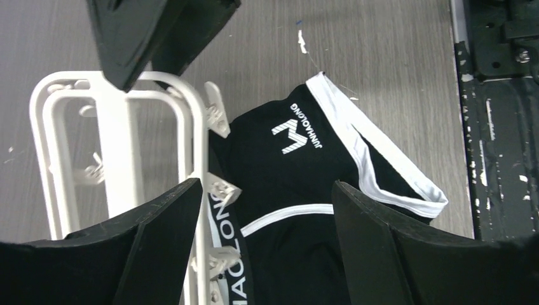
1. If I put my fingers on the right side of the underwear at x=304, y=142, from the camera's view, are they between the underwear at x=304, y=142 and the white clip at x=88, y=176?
no
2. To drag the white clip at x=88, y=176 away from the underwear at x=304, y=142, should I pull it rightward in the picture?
no
